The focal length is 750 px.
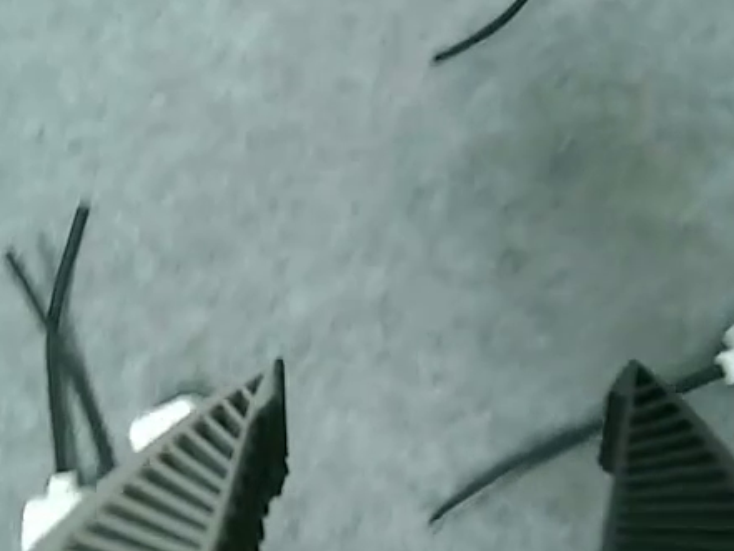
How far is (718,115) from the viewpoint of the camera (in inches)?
11.84

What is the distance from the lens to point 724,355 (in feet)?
0.93

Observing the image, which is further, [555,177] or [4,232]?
[4,232]

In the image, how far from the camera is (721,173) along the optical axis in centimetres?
29.8

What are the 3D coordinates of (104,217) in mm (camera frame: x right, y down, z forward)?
(-127, -28, 361)

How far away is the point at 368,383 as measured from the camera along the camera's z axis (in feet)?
1.05

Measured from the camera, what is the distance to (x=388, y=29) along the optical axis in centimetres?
34.7

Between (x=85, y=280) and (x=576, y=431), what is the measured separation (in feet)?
0.76

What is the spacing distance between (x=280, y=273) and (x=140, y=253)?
7.1 centimetres

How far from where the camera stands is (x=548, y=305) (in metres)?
0.31

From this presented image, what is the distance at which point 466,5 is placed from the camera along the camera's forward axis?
34.1 centimetres

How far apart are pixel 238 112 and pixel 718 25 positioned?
0.21 m

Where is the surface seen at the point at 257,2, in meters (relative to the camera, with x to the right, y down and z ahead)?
(-0.054, -0.133, 0.362)

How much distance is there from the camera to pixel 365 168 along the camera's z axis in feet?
1.11

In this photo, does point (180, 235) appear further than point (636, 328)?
Yes

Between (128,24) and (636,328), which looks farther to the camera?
(128,24)

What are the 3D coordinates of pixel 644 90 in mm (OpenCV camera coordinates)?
(114, -76, 309)

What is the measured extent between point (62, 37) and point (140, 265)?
13.1 cm

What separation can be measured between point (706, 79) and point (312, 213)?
0.17 m

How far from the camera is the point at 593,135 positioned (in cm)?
31.3

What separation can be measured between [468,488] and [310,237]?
0.13m
